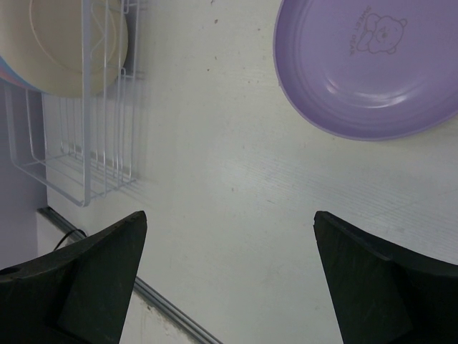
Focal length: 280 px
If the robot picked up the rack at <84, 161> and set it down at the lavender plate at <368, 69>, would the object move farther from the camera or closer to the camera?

closer

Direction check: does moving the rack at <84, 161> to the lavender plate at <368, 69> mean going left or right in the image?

right

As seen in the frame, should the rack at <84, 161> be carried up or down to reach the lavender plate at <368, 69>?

up

